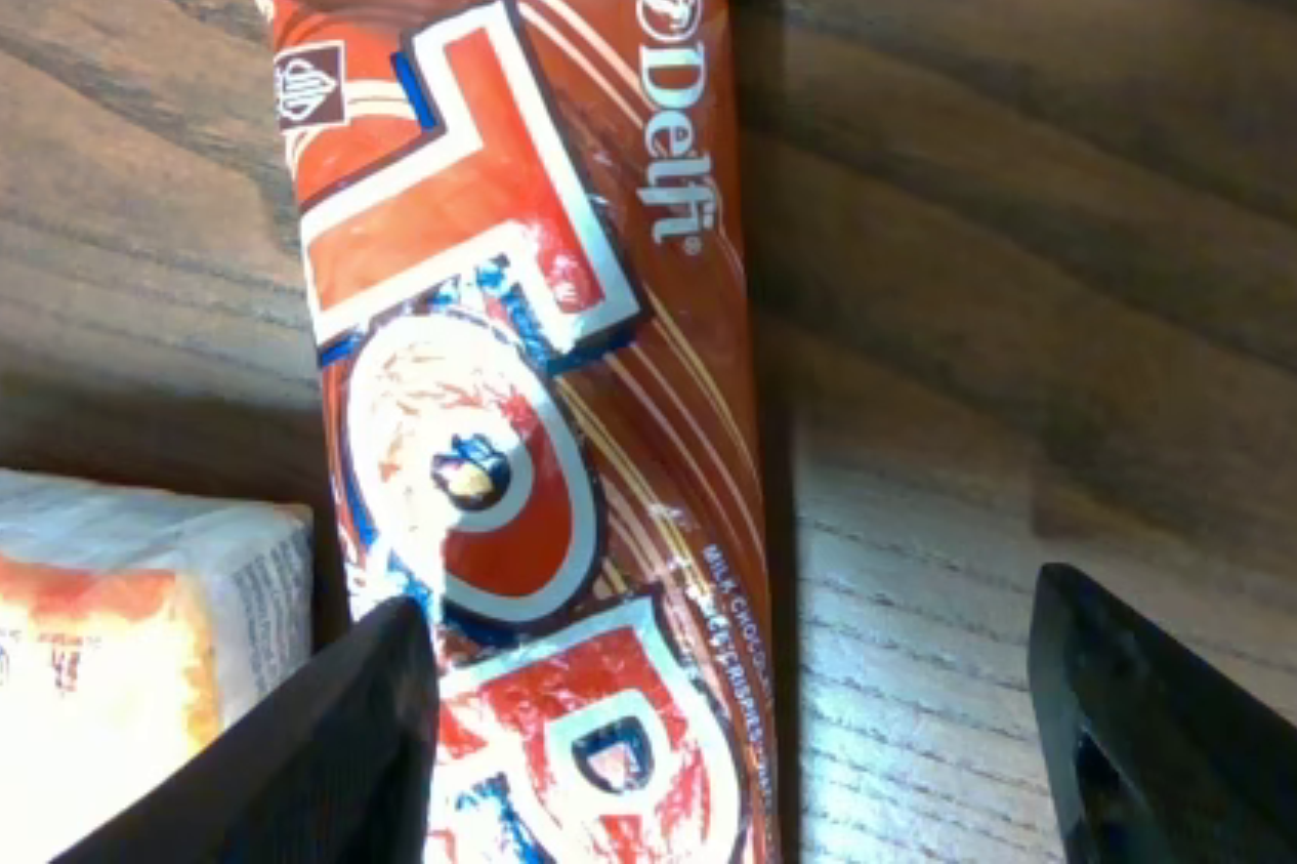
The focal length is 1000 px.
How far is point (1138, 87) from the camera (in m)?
0.101
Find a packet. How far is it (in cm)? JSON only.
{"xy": [502, 38], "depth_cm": 9.4}
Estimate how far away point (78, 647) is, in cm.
9.7
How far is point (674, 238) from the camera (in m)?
0.094
